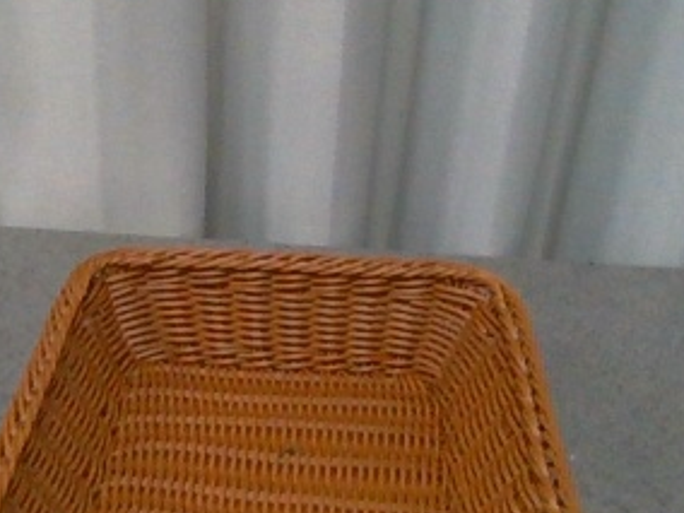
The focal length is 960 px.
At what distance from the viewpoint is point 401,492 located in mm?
468

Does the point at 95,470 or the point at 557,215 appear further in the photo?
the point at 557,215

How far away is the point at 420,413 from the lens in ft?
1.699

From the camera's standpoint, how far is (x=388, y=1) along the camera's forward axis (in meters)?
0.631

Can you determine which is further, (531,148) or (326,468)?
(531,148)

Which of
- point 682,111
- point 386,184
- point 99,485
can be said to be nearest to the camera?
point 99,485

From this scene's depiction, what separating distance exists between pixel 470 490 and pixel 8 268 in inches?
13.77

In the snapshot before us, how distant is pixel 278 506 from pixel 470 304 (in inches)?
6.14

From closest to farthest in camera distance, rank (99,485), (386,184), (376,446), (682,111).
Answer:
(99,485) → (376,446) → (682,111) → (386,184)

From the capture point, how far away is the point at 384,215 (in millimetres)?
723

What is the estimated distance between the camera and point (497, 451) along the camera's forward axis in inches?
17.78

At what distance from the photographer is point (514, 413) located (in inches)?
17.93

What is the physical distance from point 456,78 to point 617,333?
0.196m

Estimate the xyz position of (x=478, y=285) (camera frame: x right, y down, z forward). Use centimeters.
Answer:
(7.1, 1.5, 53.0)

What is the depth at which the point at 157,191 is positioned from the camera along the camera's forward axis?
2.187ft

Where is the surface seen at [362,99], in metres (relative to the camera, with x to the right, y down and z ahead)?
(0.013, -0.105, 0.654)

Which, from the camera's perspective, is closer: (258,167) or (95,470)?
(95,470)

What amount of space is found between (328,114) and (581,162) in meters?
0.199

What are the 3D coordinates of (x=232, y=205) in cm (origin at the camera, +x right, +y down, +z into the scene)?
(-8.2, -3.7, 70.7)

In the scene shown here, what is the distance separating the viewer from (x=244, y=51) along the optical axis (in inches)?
25.34

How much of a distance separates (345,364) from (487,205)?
0.208m

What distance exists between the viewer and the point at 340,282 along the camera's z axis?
0.532m

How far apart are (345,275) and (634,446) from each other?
0.581ft
